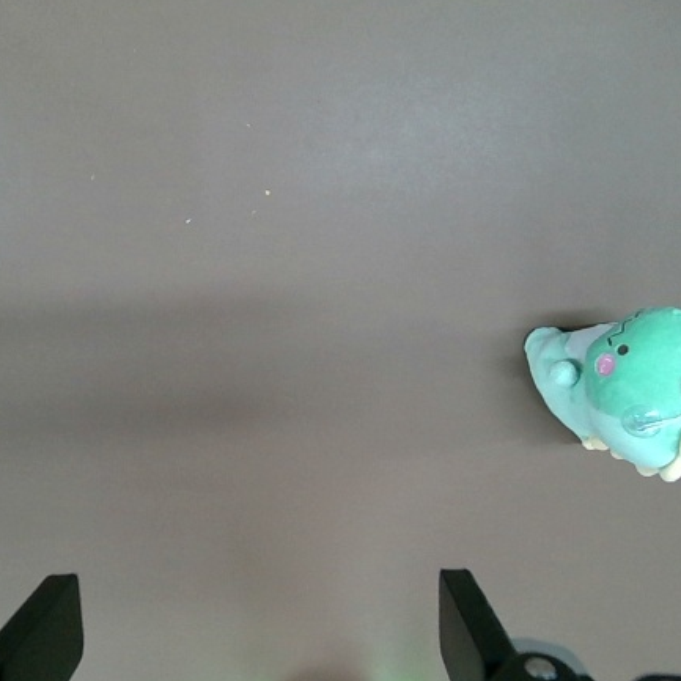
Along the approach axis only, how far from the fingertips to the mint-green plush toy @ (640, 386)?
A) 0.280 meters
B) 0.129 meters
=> A)
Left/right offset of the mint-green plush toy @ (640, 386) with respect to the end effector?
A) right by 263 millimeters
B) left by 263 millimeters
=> A)
